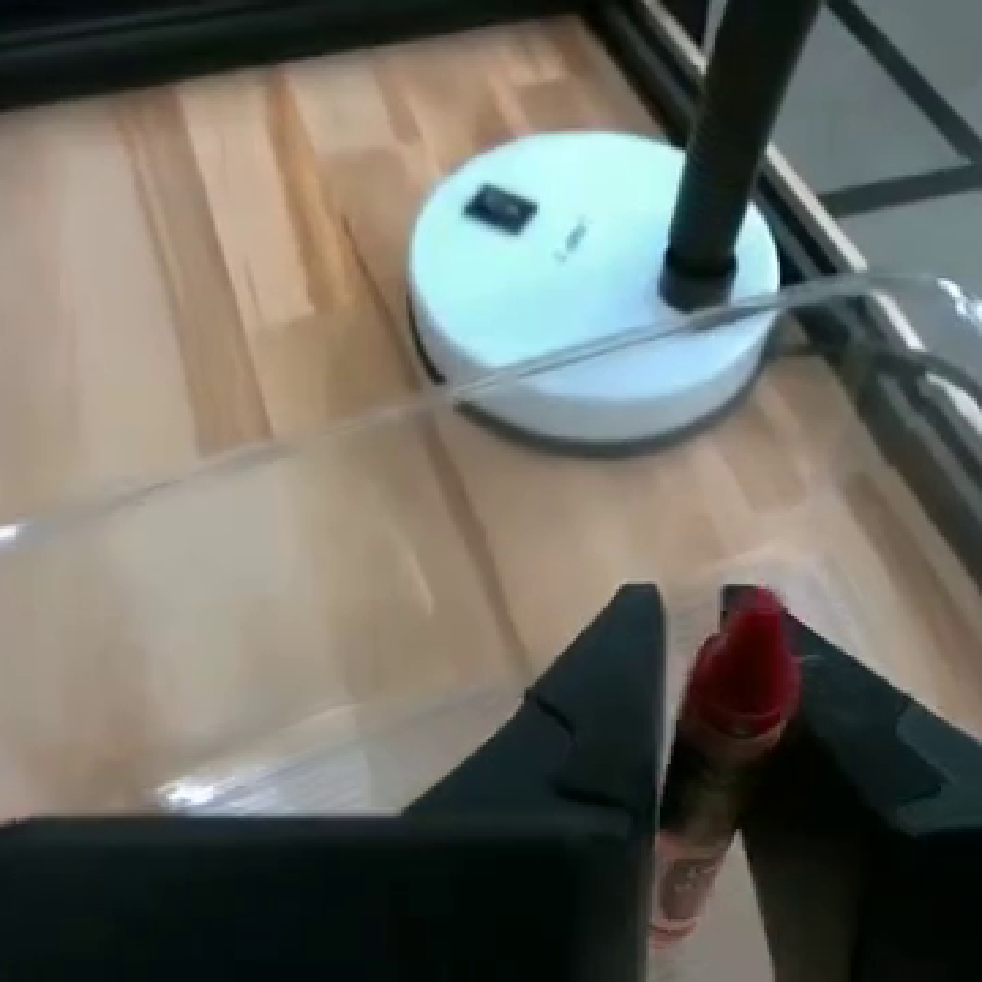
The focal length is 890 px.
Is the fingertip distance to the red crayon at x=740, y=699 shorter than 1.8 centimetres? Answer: no
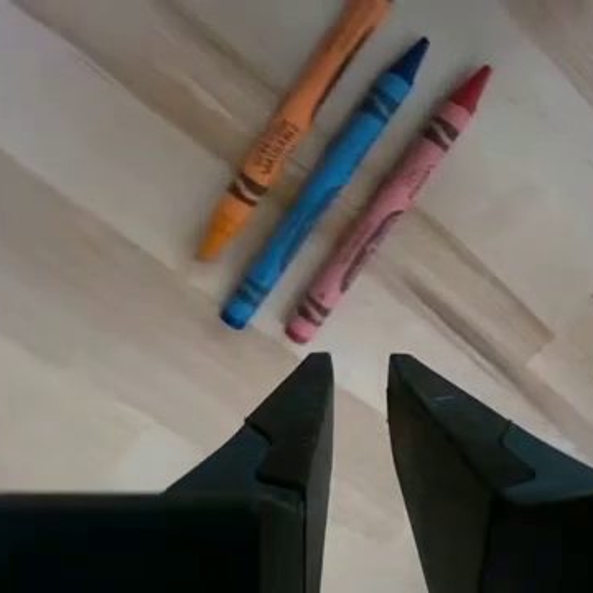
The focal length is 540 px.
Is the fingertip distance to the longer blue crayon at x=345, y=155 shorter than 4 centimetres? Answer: no
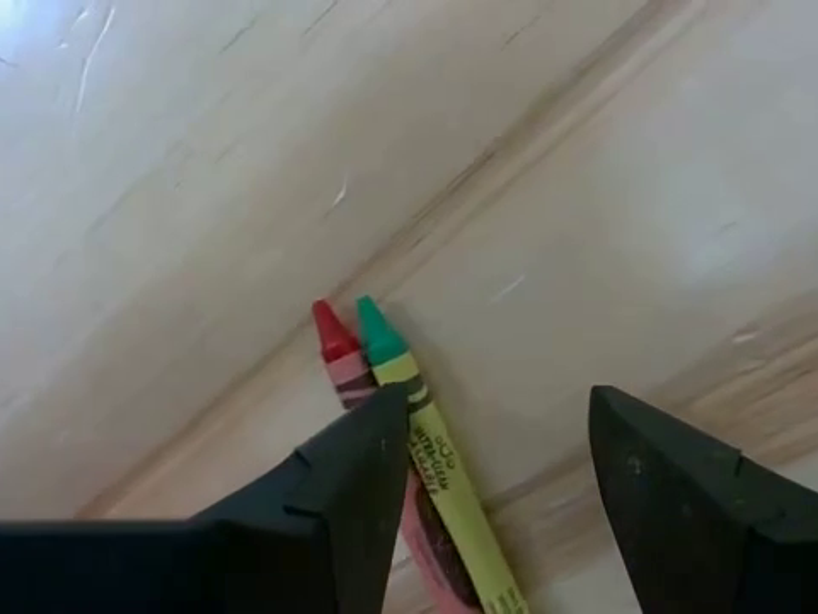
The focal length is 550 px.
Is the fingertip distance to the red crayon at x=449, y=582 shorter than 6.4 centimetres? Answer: yes
